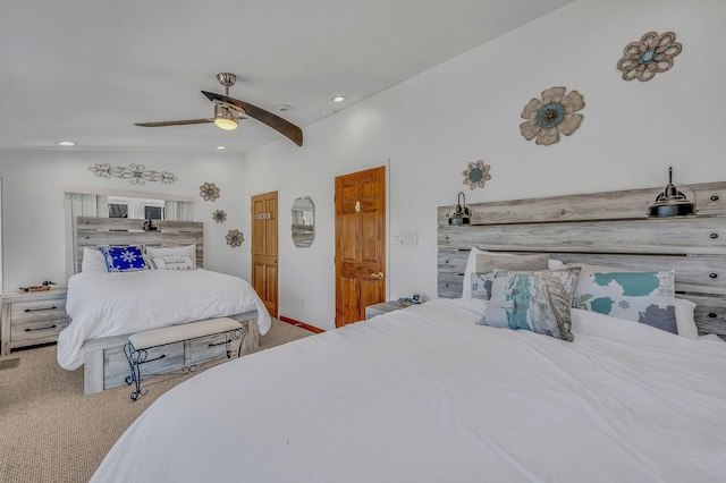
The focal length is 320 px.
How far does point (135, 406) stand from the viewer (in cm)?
238

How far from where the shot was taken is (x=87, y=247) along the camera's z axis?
14.1ft

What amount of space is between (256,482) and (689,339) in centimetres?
182

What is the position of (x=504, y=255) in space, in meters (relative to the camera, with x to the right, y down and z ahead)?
(0.96, 0.10, 2.18)

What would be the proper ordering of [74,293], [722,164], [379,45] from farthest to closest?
[74,293]
[379,45]
[722,164]

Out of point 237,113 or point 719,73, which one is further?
point 237,113

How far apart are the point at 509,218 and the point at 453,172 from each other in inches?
25.5

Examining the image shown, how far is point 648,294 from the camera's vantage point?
5.21 ft

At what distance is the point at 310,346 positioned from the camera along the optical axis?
142cm

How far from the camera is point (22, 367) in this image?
305 centimetres

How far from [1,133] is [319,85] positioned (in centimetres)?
338

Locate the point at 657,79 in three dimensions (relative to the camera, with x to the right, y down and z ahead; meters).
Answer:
(1.69, -0.93, 1.86)

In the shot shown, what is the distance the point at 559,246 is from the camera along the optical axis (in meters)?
2.19

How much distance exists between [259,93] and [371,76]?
1119 millimetres

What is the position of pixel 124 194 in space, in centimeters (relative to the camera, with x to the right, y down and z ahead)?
(-344, -68, 465)

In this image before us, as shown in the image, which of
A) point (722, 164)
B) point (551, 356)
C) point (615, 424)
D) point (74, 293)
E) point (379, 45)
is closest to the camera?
point (615, 424)

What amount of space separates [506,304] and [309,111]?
310 centimetres

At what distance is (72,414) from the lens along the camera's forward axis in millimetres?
2277

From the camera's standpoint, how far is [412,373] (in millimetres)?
1159

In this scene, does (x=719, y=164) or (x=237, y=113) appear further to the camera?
(x=237, y=113)

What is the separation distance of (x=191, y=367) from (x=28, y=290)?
243 centimetres

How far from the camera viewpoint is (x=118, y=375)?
2674 mm

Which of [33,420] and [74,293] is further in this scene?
[74,293]
